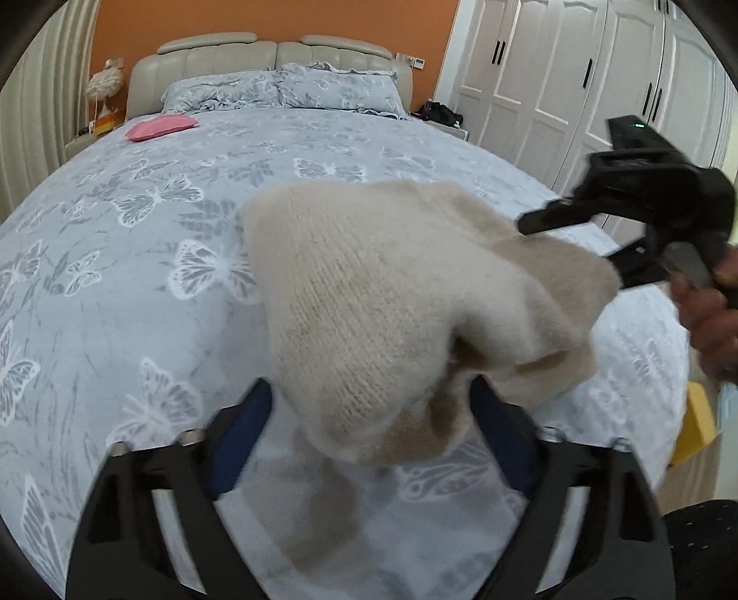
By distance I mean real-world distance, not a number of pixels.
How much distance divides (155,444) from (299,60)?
6.020ft

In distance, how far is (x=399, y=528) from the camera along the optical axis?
0.103m

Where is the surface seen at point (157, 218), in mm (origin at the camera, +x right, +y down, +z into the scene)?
(-250, -97, 259)

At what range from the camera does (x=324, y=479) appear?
119mm

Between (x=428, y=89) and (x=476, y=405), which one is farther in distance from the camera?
(x=428, y=89)

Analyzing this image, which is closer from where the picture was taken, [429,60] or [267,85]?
[267,85]

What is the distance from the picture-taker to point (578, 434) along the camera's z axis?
15.6cm

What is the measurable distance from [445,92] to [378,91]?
1145 millimetres

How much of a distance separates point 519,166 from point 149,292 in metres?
2.016

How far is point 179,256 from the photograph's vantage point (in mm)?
213

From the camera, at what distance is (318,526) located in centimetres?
10.0

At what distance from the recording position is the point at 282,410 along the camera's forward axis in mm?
142

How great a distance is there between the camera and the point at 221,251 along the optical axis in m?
0.228

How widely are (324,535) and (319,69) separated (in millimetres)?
1706

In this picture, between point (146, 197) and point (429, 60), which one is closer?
point (146, 197)

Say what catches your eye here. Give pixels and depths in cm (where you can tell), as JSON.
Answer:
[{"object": "beige knitted garment", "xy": [392, 300]}, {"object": "butterfly-print bed cover", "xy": [138, 276], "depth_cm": 18.5}]

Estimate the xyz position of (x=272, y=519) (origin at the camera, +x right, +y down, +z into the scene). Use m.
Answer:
(-0.044, 0.101, 0.096)

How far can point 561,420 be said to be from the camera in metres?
0.165
